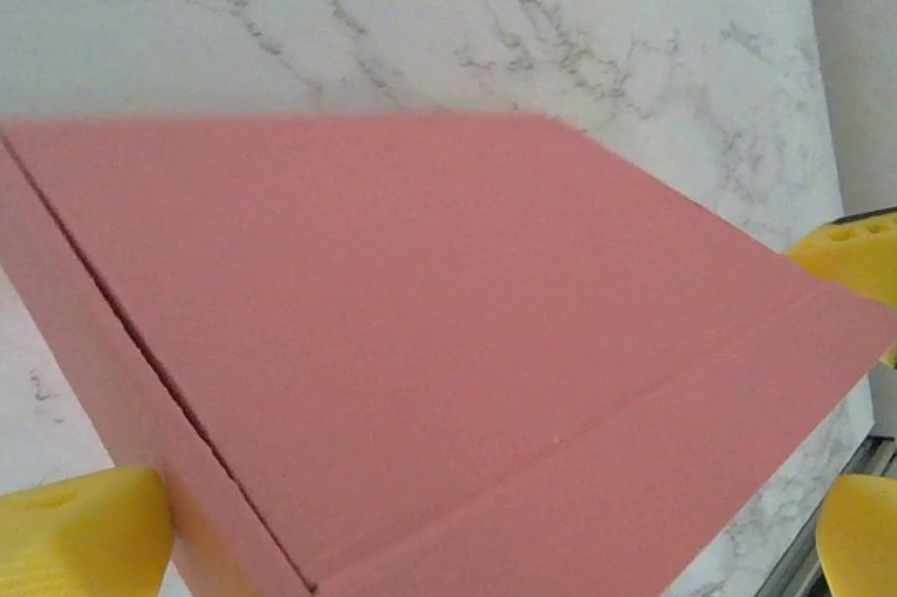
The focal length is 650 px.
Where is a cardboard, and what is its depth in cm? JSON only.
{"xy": [470, 377], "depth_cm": 11.1}
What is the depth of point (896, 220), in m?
0.23
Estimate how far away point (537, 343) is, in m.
0.13
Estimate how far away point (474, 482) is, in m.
0.09
